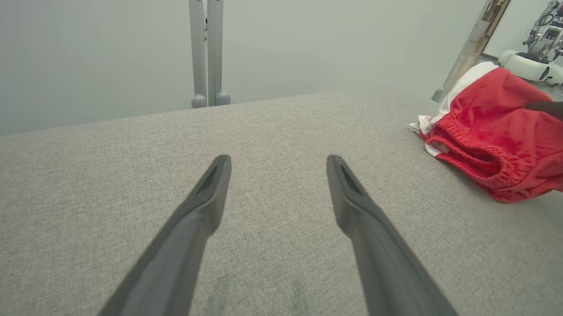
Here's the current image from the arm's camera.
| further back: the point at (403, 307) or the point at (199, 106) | point at (199, 106) |
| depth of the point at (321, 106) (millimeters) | 392 |
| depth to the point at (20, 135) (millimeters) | 238 |
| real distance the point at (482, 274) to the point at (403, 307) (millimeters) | 193 |
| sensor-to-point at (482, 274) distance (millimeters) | 188 |
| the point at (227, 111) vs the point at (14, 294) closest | point at (14, 294) |
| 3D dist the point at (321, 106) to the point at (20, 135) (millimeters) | 390 |
